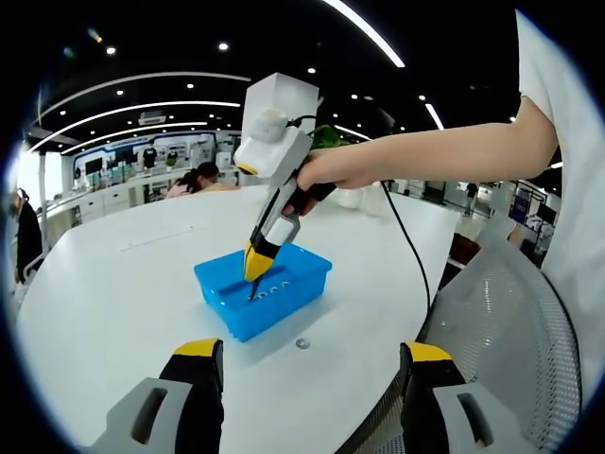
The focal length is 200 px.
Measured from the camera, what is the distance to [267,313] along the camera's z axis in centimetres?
21.6

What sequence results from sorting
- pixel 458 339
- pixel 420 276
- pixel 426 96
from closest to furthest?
pixel 458 339, pixel 420 276, pixel 426 96

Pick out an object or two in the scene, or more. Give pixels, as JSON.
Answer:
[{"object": "tweezers", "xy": [253, 290]}]

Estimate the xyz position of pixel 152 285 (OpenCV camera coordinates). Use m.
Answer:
(-0.282, 0.068, 0.261)

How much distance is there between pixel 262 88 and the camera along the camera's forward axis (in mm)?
2494

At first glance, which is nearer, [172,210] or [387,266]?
[387,266]

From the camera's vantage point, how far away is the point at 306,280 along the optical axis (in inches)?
10.07

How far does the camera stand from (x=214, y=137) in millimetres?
4100

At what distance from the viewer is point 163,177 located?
209.8 centimetres

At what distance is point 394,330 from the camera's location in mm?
244

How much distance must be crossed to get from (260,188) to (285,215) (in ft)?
3.26

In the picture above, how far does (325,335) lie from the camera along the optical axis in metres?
0.23

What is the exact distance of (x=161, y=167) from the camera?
3.01 m

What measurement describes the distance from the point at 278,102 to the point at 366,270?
3.17 meters

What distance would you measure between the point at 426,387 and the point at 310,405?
135 mm

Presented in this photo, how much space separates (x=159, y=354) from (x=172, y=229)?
44.0 centimetres

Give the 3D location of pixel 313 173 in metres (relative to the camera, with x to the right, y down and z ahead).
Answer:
(0.000, -0.075, 0.196)

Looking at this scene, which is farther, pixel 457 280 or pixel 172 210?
pixel 172 210
